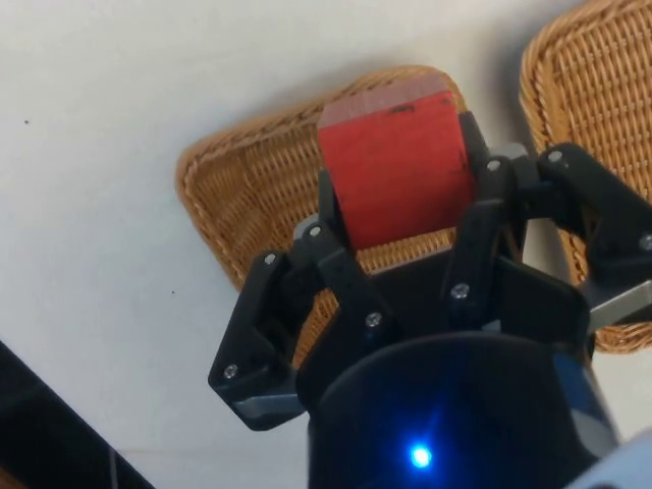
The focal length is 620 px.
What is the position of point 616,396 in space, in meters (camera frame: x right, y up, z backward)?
(0.300, -0.147, -0.650)

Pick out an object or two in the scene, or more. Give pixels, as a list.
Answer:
- cube (397, 169)

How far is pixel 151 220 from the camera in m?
0.51

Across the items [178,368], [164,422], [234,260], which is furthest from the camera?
[164,422]

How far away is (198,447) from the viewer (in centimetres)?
70.4

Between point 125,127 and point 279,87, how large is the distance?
0.390 feet

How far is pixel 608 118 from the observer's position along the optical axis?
0.44 meters

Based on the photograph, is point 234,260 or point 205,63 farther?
point 234,260

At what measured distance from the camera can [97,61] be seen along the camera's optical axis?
1.404 ft

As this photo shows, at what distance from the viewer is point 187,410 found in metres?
0.66

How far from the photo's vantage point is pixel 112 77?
43.4cm

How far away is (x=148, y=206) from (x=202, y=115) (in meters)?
0.10

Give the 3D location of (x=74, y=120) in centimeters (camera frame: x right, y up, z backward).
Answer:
(-18.4, 9.8, -45.4)

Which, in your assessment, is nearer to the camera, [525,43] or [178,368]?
[525,43]

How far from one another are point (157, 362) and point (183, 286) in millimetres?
106

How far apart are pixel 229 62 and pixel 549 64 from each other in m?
0.21

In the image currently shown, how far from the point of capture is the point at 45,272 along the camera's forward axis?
1.782 feet

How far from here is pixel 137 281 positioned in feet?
1.80
